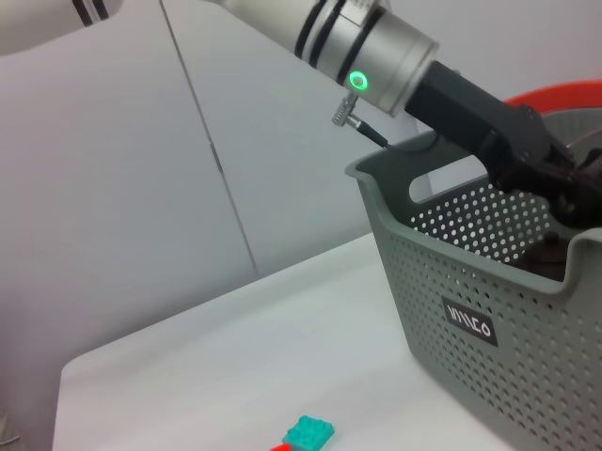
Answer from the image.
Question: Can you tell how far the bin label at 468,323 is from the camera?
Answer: Roughly 384 millimeters.

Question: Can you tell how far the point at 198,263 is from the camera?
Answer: Roughly 857 millimeters.

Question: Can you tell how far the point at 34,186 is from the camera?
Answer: Roughly 758 millimeters.

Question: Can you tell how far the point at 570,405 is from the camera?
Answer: Roughly 316 millimeters.

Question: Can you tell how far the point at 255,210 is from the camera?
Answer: Roughly 869 millimeters.

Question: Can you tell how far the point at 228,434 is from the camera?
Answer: Roughly 520 millimeters.

